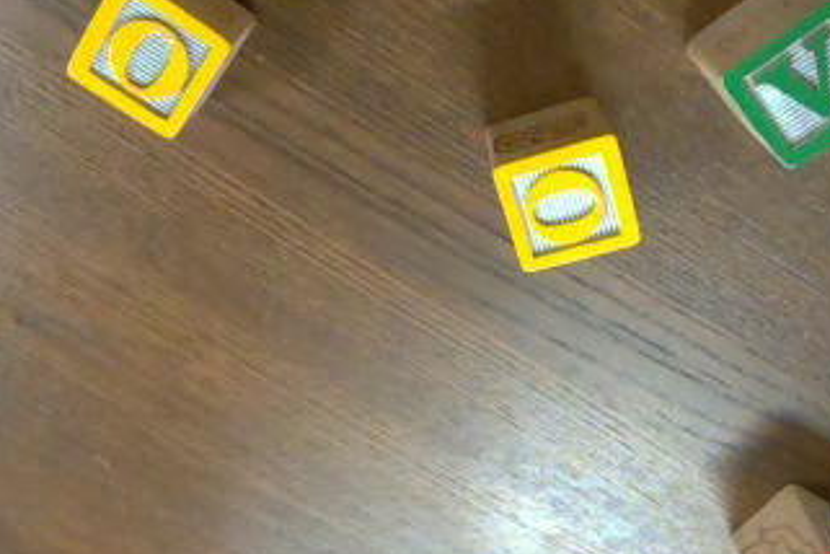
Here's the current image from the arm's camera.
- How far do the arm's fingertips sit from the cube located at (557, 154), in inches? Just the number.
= 4.7
